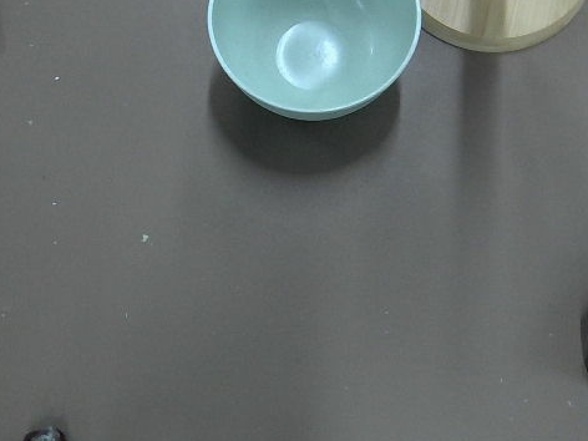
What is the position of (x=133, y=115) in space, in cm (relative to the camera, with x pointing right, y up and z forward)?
(-11.4, 7.5, 41.0)

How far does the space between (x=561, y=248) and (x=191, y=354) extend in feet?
0.832

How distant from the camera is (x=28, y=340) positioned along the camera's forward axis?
381 millimetres

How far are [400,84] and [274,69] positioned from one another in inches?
3.55

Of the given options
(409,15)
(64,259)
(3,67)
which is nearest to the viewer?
(409,15)

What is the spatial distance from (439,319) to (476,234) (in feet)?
0.205

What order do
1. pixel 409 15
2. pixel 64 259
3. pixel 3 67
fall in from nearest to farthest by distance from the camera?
1. pixel 409 15
2. pixel 64 259
3. pixel 3 67

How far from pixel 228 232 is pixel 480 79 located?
20.8 centimetres

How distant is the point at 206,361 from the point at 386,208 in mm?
157

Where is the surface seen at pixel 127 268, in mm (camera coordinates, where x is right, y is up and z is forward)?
(-112, -32, 388)

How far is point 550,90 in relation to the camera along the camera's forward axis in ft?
1.331

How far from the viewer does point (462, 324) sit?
1.229 ft

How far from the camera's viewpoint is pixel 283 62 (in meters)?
0.406

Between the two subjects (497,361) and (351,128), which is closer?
(497,361)

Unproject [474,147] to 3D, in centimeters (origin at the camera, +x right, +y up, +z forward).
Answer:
(12.5, 5.0, 39.9)

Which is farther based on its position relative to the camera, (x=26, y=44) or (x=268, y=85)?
(x=26, y=44)

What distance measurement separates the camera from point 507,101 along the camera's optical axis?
405mm

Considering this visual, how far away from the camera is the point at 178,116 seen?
1.343 feet

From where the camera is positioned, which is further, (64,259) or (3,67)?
(3,67)

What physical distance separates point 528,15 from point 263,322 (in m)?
0.283

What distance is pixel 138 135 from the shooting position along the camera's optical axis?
1.336 feet

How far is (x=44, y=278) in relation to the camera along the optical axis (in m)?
0.388

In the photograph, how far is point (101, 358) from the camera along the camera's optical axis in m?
0.377
